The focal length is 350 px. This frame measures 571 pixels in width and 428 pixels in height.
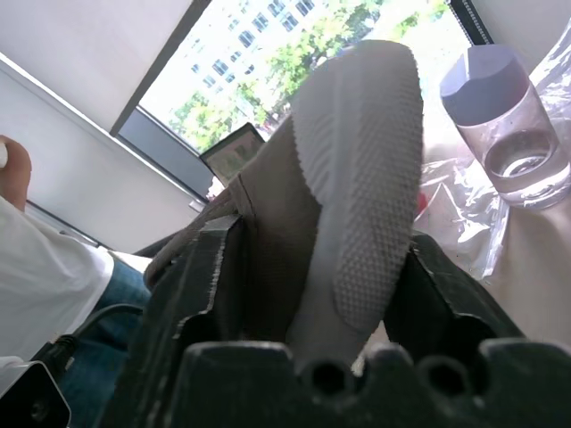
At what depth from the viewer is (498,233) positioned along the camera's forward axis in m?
0.33

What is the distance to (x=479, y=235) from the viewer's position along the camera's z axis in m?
0.34

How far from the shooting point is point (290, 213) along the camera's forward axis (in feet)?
0.29

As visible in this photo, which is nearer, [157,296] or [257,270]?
[157,296]

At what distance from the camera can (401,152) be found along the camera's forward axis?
0.233 ft

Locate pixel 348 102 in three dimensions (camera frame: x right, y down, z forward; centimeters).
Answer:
(1.4, -2.3, 7.3)

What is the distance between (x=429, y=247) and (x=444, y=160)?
0.39 meters

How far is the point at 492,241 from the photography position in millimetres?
328

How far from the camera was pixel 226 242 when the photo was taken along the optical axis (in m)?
0.08

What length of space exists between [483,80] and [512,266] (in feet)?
0.52

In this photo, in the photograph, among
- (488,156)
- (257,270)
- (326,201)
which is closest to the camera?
(326,201)

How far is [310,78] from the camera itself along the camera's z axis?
83mm

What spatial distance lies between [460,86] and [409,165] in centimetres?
23.6

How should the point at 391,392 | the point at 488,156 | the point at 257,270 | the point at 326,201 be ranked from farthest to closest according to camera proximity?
the point at 488,156
the point at 257,270
the point at 326,201
the point at 391,392

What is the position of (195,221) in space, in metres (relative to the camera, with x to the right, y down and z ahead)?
(-0.028, 0.002, 0.117)

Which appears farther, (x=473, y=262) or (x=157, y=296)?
(x=473, y=262)

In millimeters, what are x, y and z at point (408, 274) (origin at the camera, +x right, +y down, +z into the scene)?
(27, 12, 74)

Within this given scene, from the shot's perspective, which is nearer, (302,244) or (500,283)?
(302,244)

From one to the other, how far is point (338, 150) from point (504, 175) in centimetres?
29.8

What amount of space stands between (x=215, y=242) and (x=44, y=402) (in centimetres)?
16.5

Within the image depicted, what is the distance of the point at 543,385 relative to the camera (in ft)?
0.17

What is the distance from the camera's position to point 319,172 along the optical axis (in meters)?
0.08
